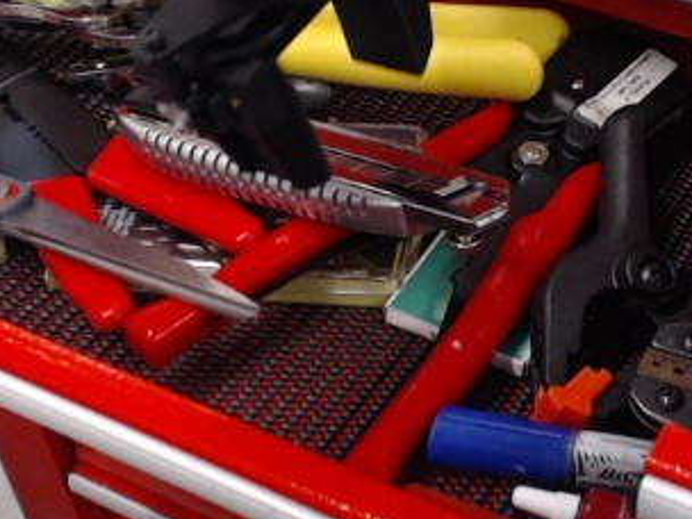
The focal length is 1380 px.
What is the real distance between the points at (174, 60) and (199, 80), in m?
0.014
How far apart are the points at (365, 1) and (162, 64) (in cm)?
8.2
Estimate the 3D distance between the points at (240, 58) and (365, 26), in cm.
7.1
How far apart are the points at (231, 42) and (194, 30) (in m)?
0.016
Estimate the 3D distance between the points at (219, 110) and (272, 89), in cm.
1.4
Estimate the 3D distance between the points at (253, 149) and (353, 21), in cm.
5.5
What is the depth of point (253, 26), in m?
0.358
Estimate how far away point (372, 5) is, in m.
0.399
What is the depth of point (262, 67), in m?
0.344
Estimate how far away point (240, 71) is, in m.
0.341
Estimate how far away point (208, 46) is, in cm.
34.3
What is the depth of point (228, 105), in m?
0.350
